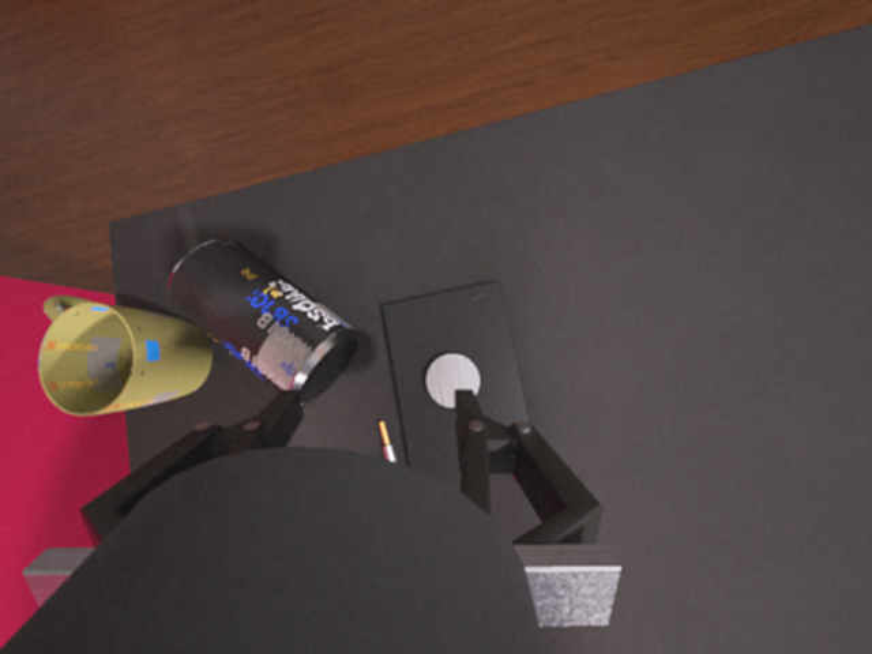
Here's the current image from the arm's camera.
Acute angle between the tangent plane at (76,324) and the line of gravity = 1 degree
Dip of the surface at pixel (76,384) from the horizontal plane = 89 degrees
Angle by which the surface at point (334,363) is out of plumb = 0 degrees
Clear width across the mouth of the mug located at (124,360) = 7.1 cm
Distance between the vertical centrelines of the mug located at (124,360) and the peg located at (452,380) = 23.7 cm
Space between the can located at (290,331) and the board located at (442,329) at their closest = 2.2 cm
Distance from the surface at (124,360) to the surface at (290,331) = 17.8 cm
